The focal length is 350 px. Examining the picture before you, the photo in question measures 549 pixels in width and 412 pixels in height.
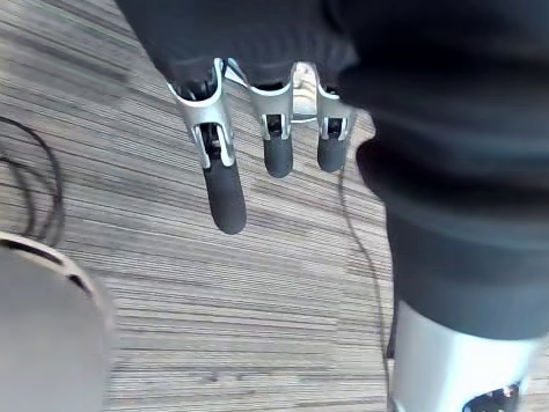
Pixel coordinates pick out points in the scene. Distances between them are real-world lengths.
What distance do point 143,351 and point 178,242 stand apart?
0.172 metres

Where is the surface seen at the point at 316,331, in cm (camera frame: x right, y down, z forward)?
(8.6, 25.3, 69.3)

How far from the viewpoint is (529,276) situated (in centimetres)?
6.0

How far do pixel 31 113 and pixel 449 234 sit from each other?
22.97 inches

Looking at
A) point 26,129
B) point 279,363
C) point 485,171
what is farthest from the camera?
point 279,363

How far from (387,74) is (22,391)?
0.169 m

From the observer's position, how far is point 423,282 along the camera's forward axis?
0.072 meters

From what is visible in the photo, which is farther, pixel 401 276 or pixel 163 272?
pixel 163 272

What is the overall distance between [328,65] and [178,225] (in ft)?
1.746

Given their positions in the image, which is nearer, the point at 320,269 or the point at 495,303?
the point at 495,303

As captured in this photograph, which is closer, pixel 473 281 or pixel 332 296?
pixel 473 281

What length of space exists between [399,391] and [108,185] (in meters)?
0.546

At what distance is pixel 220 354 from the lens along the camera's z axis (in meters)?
0.612

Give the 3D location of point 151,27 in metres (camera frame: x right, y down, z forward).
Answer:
(-0.027, -0.040, 0.084)

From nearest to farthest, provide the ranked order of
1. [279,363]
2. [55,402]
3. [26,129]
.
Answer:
[55,402]
[26,129]
[279,363]

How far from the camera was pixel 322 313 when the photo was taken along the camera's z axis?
69.9 cm

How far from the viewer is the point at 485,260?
0.063 m

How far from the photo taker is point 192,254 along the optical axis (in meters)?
0.597

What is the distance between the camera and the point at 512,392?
64mm

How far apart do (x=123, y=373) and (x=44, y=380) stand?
0.455m

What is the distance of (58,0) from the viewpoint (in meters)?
0.531

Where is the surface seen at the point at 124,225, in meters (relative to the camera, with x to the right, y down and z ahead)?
(-0.219, 0.030, 0.555)

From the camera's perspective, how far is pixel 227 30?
0.274ft
